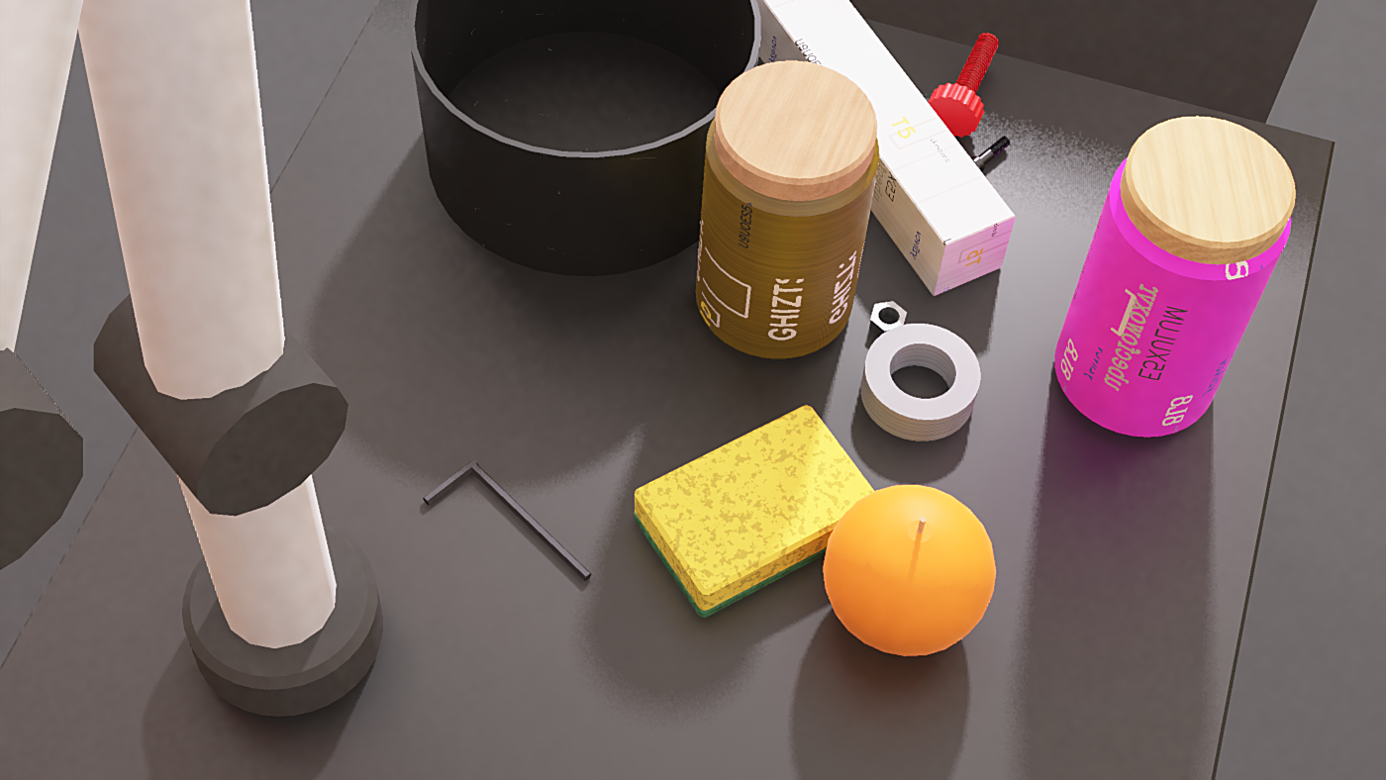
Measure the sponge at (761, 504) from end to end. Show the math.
Physical span ≈ 9.9 cm
Edge pixels: (661, 558), (850, 458)
Span in the image = √((850 - 661)² + (558 - 458)²) = 214 px
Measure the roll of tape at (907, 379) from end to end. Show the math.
Physical span ≈ 5.4 cm
Edge pixels: (863, 371), (976, 393)
Span in the image = √((976 - 863)² + (393 - 371)²) = 115 px
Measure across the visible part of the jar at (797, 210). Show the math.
Physical span ≈ 7.6 cm
Edge pixels: (702, 202), (868, 217)
Span in the image = √((868 - 702)² + (217 - 202)²) = 167 px
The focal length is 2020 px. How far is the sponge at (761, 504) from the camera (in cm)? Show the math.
Depth = focal length × physical span / span in the image = 2020 × 9.9 / 214 = 93.4 cm
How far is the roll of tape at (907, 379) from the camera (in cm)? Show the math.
Depth = focal length × physical span / span in the image = 2020 × 5.4 / 115 = 94.9 cm
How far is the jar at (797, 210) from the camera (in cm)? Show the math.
Depth = focal length × physical span / span in the image = 2020 × 7.6 / 167 = 91.9 cm
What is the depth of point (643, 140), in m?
1.05
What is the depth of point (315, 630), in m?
0.85
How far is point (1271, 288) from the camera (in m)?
1.02
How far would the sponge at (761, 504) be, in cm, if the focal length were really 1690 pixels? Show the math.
Depth = focal length × physical span / span in the image = 1690 × 9.9 / 214 = 78.2 cm
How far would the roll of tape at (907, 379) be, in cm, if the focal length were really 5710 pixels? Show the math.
Depth = focal length × physical span / span in the image = 5710 × 5.4 / 115 = 268.1 cm
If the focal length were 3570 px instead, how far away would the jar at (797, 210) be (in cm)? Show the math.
Depth = focal length × physical span / span in the image = 3570 × 7.6 / 167 = 162.5 cm
